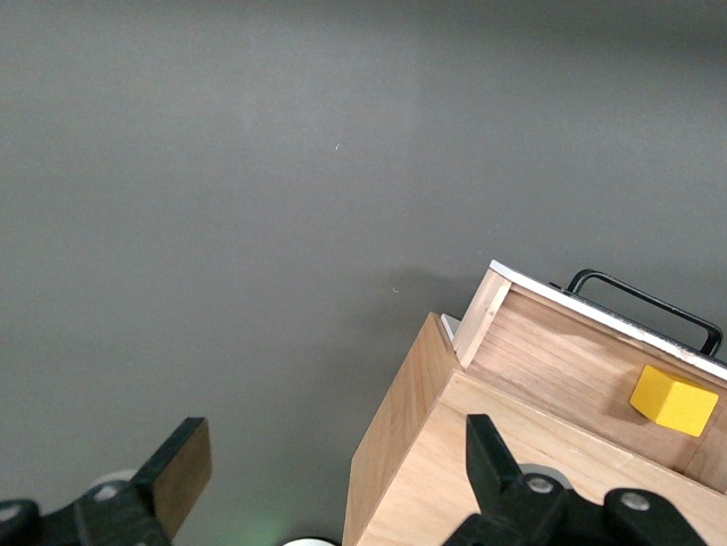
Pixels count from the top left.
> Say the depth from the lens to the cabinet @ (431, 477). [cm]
Roughly 42.7 cm.
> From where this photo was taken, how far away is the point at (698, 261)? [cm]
58.1 cm or so.
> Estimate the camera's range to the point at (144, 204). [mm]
Roughly 593 mm from the viewpoint.
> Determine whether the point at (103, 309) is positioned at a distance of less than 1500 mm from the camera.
Yes
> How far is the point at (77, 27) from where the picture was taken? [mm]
Somewhere near 551 mm.
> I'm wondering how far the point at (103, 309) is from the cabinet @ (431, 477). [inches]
I get 19.9 in.
